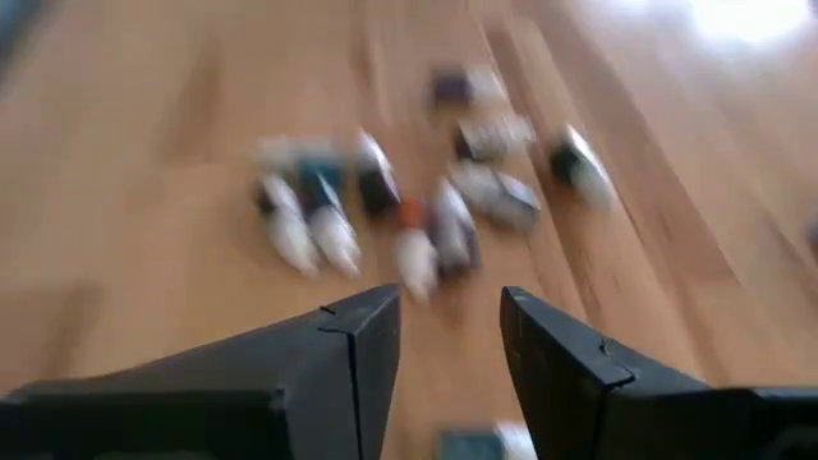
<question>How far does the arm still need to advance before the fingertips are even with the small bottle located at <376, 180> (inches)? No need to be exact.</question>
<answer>4 in</answer>
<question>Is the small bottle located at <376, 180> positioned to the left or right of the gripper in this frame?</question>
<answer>left</answer>
